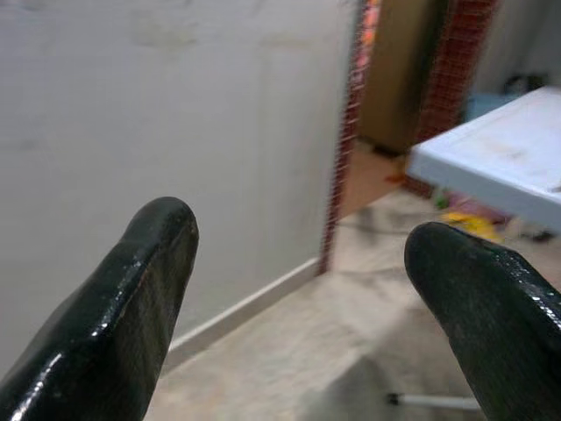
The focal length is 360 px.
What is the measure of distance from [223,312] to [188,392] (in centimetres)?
22.3

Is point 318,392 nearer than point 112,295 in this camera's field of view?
No

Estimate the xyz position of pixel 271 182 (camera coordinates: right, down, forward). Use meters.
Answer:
(-0.030, -0.061, 0.948)

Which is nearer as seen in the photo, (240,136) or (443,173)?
(443,173)

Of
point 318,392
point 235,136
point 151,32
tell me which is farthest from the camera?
point 318,392

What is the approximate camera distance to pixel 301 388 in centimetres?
94.8

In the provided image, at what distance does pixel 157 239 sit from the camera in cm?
7.7

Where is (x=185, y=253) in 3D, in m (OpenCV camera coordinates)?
(-0.025, 0.012, 0.092)

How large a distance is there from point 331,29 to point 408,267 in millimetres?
915

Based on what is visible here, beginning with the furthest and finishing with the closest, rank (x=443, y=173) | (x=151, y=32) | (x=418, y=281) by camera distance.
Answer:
(x=151, y=32), (x=443, y=173), (x=418, y=281)

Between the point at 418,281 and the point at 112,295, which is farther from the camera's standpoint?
the point at 418,281

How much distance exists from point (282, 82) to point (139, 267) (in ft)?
2.765

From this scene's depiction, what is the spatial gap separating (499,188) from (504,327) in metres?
0.494

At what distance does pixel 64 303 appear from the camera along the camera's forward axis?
0.062 metres

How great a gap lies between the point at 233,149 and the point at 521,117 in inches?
27.68

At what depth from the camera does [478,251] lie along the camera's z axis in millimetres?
77

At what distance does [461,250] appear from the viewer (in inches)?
3.21

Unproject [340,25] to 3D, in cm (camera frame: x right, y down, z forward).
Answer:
(14.9, -46.0, 90.8)

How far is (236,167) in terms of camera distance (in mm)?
851

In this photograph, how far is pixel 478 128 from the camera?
72.9 cm

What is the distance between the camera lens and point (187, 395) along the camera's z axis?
0.902 metres

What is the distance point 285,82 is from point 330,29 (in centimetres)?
18.6

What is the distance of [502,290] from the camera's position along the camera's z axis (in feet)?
0.222
